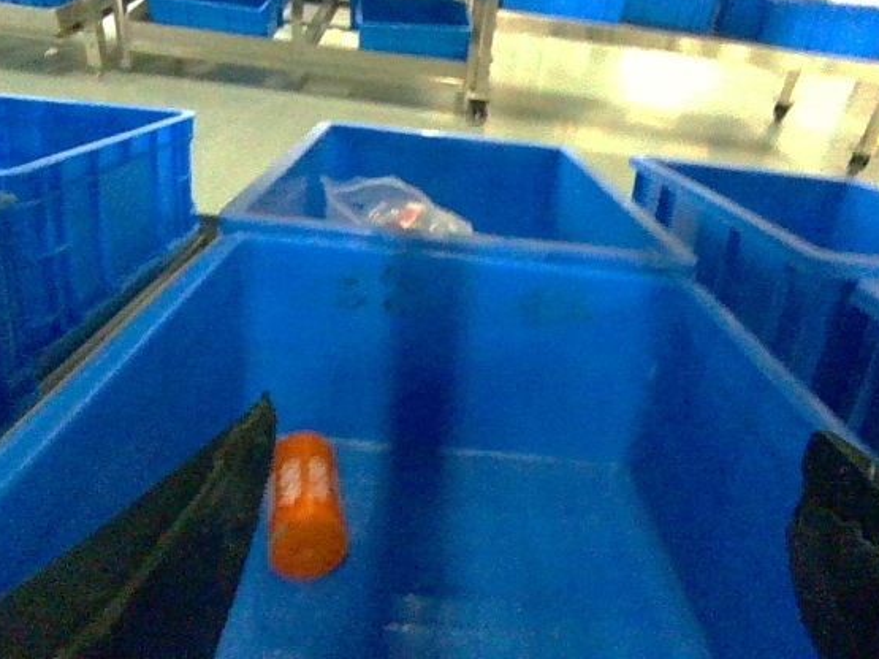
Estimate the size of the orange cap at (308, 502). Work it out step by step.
Real span ≈ 9.6 cm
Edge pixels: (308, 431), (308, 579)
Apparent span = 579 − 431 = 148 px
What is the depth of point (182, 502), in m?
0.074
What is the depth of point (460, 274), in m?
0.437
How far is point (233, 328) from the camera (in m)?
0.412
